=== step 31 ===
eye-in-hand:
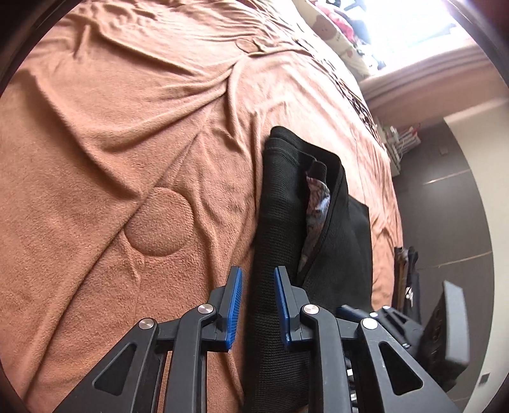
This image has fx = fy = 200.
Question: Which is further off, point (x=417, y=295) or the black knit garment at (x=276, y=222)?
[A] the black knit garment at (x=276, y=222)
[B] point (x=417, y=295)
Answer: B

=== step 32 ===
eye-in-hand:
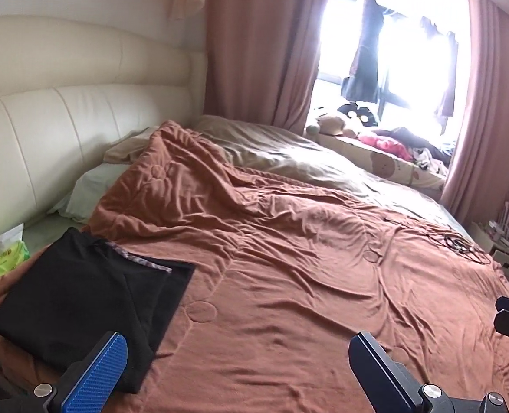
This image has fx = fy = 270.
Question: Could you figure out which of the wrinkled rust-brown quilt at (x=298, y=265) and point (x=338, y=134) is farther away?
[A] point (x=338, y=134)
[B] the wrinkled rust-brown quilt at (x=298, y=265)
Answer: A

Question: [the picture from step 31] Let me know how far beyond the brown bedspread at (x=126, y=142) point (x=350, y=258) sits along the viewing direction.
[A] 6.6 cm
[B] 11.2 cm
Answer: B

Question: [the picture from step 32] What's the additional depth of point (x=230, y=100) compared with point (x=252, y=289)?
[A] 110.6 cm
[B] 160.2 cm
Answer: A

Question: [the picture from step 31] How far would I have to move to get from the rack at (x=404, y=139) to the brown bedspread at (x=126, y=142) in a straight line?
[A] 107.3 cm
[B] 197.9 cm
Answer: B

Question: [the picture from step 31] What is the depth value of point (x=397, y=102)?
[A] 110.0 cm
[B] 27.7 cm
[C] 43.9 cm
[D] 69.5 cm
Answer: A

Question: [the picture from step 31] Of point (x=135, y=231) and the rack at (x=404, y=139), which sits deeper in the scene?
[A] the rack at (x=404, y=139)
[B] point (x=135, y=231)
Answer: A

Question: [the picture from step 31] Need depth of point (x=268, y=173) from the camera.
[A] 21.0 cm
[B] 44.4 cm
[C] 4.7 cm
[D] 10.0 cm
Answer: A

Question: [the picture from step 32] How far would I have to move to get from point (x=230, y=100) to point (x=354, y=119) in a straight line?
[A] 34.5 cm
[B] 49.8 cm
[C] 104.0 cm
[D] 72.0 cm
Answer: C

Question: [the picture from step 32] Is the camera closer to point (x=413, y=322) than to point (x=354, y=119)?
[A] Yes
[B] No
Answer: A

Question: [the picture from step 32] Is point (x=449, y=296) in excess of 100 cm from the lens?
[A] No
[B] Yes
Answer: A

